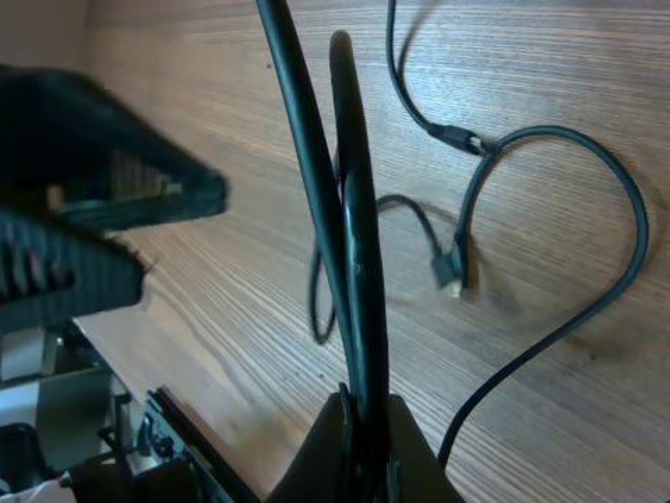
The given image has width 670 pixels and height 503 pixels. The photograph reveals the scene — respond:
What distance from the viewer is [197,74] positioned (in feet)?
1.794

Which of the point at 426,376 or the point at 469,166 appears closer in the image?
the point at 469,166

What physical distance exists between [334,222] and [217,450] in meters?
0.547

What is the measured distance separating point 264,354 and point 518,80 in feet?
1.139

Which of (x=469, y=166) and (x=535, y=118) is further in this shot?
(x=469, y=166)

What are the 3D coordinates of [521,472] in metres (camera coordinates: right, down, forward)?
(0.125, 0.148, 0.292)

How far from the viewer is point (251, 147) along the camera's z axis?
479mm

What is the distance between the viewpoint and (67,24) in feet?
2.479

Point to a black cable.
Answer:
[381,206]

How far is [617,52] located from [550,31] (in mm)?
44

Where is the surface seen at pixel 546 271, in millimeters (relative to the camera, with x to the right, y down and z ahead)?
(134, 13, 277)

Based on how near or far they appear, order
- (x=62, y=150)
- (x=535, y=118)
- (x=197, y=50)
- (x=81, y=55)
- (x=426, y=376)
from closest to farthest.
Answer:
(x=62, y=150)
(x=535, y=118)
(x=426, y=376)
(x=197, y=50)
(x=81, y=55)

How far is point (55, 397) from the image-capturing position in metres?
2.521

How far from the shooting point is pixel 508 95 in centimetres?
29.0

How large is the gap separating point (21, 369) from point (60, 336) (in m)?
0.225

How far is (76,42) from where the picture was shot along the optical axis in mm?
771

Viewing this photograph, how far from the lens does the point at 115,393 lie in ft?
8.830

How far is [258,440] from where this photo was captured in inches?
19.28
